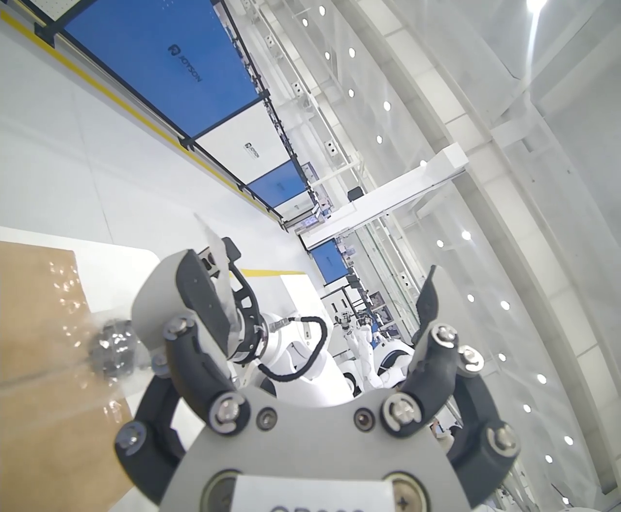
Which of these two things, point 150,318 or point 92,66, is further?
point 92,66

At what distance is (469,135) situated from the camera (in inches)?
163.64

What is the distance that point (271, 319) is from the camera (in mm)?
322

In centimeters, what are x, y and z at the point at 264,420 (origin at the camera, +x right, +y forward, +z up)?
(-1.4, 6.1, -4.4)

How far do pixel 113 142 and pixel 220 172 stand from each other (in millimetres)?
1889

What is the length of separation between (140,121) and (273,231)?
9.950ft

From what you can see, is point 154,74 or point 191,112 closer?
point 154,74

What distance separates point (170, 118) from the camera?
2.278 metres

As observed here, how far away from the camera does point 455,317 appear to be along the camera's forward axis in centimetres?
8.9

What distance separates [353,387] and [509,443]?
6.132ft

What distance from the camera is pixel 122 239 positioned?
1.311 metres

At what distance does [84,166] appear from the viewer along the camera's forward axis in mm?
1242

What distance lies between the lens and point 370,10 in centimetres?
447.1

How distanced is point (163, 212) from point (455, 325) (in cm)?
214.2

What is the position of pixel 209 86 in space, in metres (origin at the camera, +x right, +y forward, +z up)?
(-1.055, 2.184, 1.661)

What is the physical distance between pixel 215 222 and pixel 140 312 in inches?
108.02

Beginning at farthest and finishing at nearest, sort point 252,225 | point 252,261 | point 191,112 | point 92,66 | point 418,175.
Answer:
1. point 418,175
2. point 252,225
3. point 252,261
4. point 191,112
5. point 92,66

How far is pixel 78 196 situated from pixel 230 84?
1865 millimetres

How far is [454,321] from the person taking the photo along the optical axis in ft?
0.289

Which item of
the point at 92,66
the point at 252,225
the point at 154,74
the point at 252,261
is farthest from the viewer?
the point at 252,225

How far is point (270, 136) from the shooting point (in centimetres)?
319.8

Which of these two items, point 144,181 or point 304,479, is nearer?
point 304,479

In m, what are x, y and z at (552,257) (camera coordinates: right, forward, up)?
(4.349, 4.016, -0.031)
